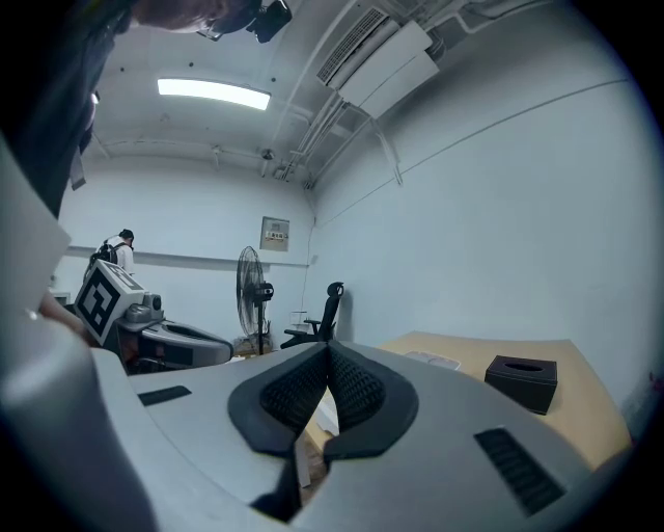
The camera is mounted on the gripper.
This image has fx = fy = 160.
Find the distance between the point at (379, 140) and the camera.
151 cm.
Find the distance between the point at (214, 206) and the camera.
191 cm.
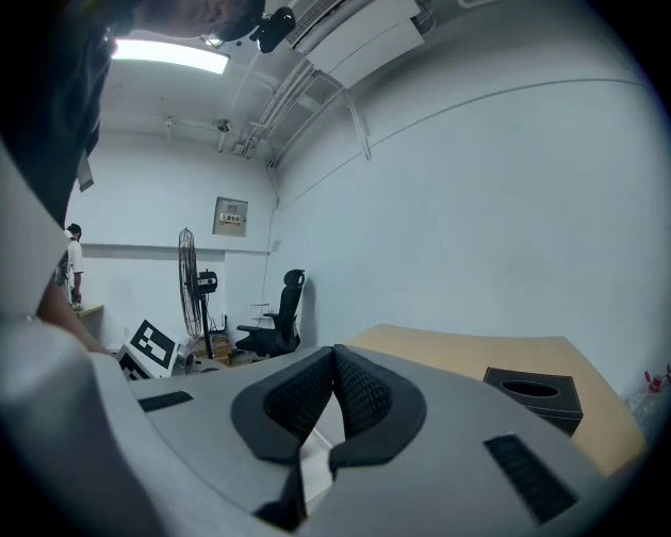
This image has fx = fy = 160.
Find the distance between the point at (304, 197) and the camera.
180 cm.
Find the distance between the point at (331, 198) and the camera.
144 cm.
